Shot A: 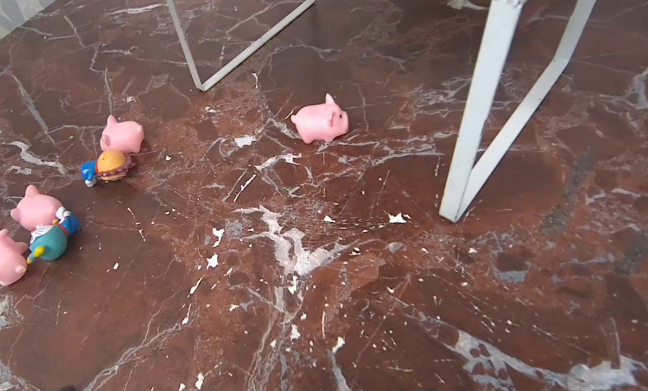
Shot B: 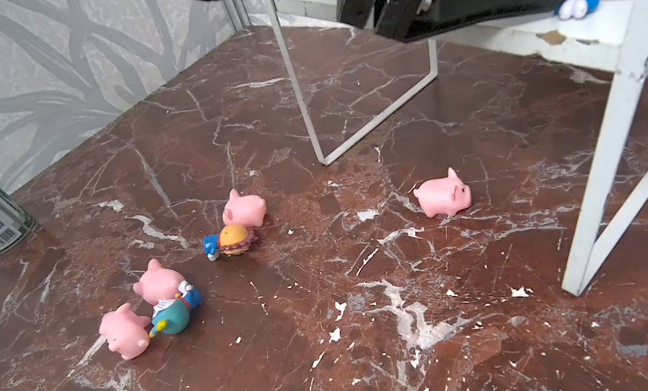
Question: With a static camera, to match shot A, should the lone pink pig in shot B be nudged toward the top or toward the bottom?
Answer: toward the top

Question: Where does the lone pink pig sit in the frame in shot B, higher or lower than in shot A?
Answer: lower

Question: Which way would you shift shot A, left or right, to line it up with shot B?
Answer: right

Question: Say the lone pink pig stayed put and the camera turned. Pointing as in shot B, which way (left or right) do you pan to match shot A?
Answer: right

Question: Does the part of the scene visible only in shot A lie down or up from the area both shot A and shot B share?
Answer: down

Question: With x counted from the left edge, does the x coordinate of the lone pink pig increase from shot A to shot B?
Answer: yes

